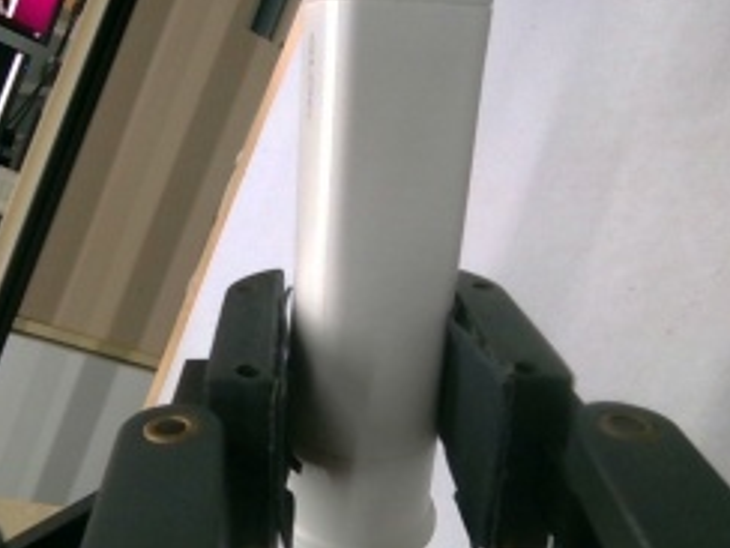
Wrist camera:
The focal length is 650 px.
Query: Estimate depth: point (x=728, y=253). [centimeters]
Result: I'd say 15.1 cm.
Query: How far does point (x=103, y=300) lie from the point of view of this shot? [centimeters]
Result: Maybe 138.1 cm.
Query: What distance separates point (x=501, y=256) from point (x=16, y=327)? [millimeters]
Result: Roughly 1333 mm.
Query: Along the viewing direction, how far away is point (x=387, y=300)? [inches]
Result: That's 3.5 in.
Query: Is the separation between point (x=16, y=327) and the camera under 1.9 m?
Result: Yes.
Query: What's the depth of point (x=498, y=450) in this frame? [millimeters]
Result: About 76 mm from the camera.
